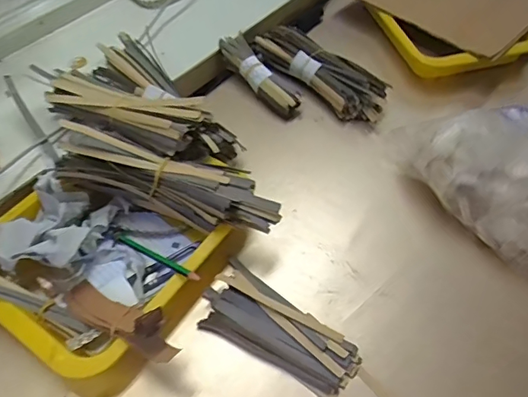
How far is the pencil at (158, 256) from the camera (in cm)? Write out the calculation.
Opposite edges: (118, 236), (199, 279)
Actual size across the line of sight ≈ 9.0 cm
Size in pixels = sqrt((199 - 118)^2 + (279 - 236)^2) = 92 px
Focal length ≈ 470 px
Distance = focal length * actual size / size in pixels = 470 * 9.0 / 92 = 46.0 cm
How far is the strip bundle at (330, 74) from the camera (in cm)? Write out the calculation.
Opposite edges: (256, 35), (380, 116)
Actual size across the line of sight ≈ 20.2 cm
Size in pixels = sqrt((380 - 256)^2 + (116 - 35)^2) = 148 px
Distance = focal length * actual size / size in pixels = 470 * 20.2 / 148 = 64.1 cm
